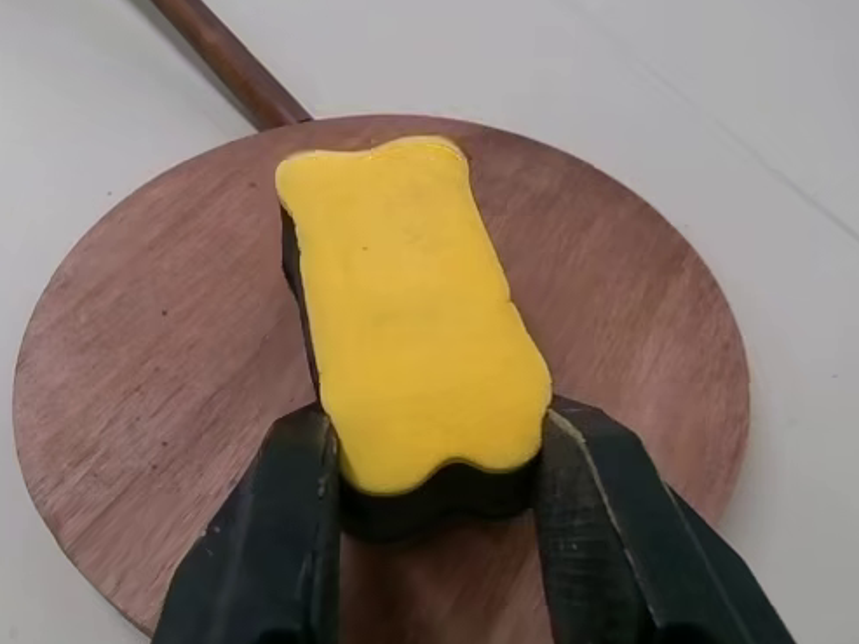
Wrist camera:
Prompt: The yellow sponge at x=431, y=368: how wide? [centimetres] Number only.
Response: 3.0

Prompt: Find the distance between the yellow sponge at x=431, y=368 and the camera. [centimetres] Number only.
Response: 9.4

